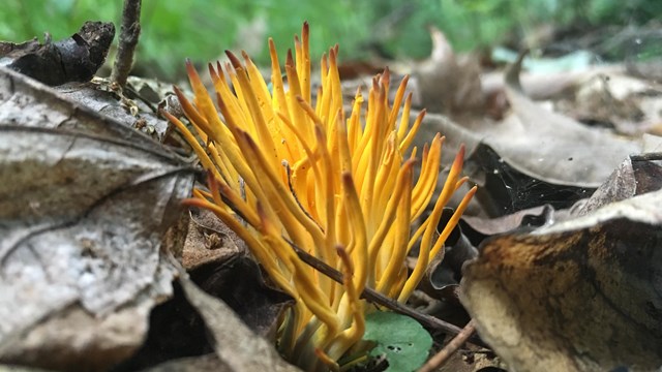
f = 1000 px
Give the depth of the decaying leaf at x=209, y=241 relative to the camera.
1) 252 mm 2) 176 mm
1
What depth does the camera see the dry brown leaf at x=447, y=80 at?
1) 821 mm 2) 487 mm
2
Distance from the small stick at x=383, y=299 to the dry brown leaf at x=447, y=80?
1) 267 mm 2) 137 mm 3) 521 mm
1
